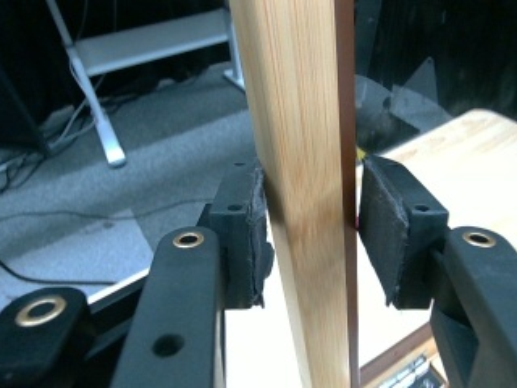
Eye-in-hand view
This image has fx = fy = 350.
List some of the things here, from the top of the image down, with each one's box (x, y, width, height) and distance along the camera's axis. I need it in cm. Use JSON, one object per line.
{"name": "white metal desk frame", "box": [47, 0, 197, 167], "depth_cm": 160.7}
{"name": "black cable", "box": [102, 92, 40, 23], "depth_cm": 180.8}

